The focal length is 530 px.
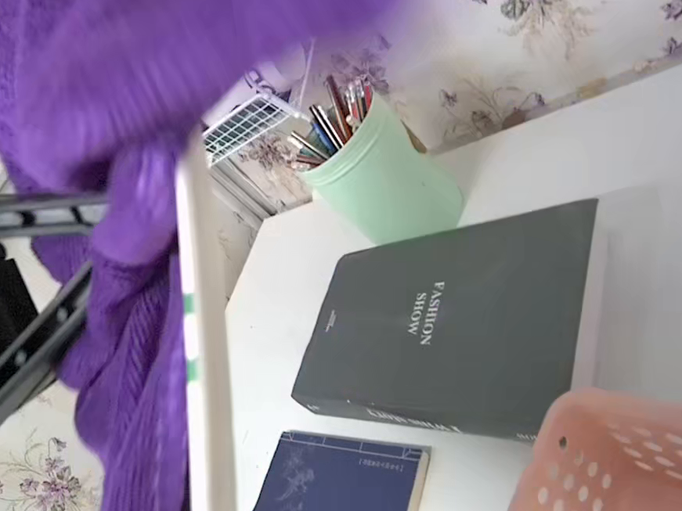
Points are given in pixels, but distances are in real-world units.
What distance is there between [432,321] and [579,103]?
310mm

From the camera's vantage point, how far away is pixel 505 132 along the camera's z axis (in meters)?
0.659

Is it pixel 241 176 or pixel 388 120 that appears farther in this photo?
pixel 241 176

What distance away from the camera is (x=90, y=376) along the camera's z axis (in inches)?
5.14

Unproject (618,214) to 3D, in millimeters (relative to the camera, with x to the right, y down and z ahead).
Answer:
(214, -29, 501)

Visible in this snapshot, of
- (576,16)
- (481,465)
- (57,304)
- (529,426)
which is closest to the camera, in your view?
(57,304)

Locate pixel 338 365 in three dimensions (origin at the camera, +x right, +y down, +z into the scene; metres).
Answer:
(-0.008, 0.105, 0.548)

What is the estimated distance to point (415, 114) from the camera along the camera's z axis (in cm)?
74.8

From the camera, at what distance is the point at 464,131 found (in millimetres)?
743

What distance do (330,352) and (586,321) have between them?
23.4 cm

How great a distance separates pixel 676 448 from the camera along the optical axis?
320 mm

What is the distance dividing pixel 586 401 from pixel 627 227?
20.4cm

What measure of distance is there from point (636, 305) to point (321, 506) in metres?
0.295

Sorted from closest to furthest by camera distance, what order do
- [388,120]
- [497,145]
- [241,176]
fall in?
[388,120], [497,145], [241,176]

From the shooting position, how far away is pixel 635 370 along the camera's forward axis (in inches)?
16.40

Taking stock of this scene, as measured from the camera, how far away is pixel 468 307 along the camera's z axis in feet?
1.588

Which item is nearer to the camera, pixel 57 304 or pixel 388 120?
pixel 57 304

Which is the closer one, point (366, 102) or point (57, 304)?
point (57, 304)

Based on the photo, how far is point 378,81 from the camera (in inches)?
28.53

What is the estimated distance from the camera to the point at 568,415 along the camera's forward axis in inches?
13.22

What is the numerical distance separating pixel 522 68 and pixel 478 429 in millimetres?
395

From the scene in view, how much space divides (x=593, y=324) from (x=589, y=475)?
0.115 metres

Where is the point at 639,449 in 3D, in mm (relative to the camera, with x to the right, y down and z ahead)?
(160, 104, 345)
